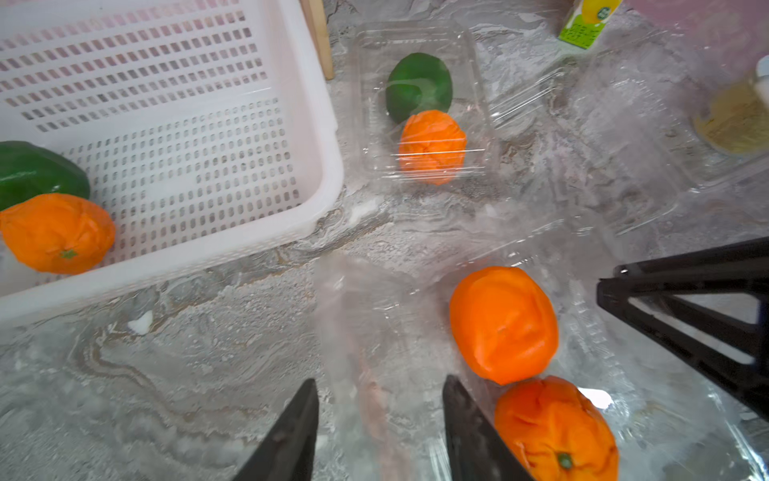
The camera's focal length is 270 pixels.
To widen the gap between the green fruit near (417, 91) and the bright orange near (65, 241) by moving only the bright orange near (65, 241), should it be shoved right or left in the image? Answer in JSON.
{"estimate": "left"}
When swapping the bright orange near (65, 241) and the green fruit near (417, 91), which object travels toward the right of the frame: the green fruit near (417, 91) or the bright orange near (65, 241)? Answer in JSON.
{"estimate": "the bright orange"}
